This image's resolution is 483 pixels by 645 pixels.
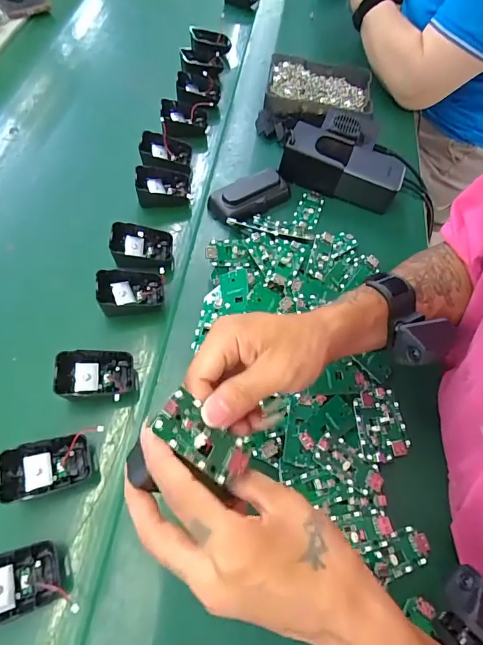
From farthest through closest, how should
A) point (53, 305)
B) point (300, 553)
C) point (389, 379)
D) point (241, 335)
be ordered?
1. point (53, 305)
2. point (389, 379)
3. point (241, 335)
4. point (300, 553)

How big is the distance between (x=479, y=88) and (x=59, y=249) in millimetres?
746

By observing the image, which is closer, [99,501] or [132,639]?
[132,639]

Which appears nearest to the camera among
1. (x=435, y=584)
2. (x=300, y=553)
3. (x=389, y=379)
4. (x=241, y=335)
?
(x=300, y=553)

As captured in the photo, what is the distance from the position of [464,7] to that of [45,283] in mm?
754

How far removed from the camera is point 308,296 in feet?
1.496

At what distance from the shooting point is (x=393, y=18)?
618 mm

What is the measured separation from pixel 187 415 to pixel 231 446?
36mm

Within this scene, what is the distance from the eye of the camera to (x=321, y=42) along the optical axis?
790 mm

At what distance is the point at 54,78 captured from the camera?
0.879 meters

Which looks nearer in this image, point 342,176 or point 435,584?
point 435,584

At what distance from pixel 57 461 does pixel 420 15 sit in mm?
822

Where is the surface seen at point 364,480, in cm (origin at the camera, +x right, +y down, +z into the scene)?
(11.1, 13.9, 38.5)

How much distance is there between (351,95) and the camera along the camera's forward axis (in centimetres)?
62.8

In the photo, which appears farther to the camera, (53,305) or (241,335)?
(53,305)

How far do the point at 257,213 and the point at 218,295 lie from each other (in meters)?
0.138

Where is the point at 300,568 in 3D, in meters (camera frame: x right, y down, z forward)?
(0.031, 0.126, 0.228)

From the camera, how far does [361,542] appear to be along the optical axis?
1.210 ft

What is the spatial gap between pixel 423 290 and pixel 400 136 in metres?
0.355

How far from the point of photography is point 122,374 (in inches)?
16.88

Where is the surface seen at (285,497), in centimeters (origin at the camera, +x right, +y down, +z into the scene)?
(2.7, 10.3, 26.2)

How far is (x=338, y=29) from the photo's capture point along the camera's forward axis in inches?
31.21

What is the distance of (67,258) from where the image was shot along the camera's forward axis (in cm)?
66.1
